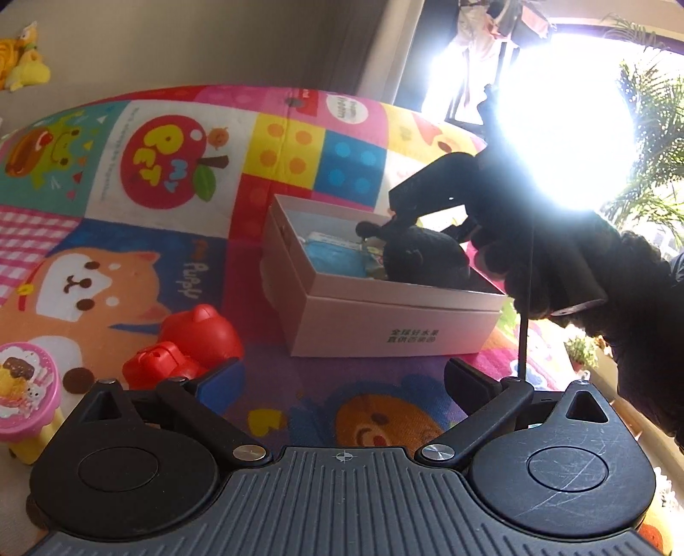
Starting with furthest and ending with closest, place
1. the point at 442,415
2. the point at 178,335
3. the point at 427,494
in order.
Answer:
the point at 442,415, the point at 178,335, the point at 427,494

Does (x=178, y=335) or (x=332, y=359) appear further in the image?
(x=332, y=359)

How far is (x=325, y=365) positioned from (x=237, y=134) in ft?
1.054

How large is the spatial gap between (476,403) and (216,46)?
4.328 feet

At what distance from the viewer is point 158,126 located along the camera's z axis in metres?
0.335

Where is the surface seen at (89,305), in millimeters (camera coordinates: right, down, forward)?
(-198, 18, 192)

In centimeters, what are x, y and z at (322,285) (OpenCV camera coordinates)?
(-1.3, 0.2, 20.3)

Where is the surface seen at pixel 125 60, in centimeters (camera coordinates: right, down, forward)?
(-80.9, -82.4, 75.7)

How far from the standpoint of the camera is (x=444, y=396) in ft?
0.767

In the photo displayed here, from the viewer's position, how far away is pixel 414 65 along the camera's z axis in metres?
1.717

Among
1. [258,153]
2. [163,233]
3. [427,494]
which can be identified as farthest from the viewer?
[258,153]

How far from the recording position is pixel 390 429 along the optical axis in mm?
191

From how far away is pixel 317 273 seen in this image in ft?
0.652

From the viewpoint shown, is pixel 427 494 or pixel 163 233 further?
pixel 163 233

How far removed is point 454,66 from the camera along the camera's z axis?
1.974 metres

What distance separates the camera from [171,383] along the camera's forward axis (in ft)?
0.293

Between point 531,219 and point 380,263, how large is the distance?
158mm

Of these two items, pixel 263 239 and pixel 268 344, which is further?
pixel 263 239

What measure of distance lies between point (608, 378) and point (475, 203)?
5.876 feet

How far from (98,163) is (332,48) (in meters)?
0.814

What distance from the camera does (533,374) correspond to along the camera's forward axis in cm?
29.4

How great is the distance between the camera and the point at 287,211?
0.367 meters

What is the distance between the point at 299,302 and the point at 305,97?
37.5 centimetres
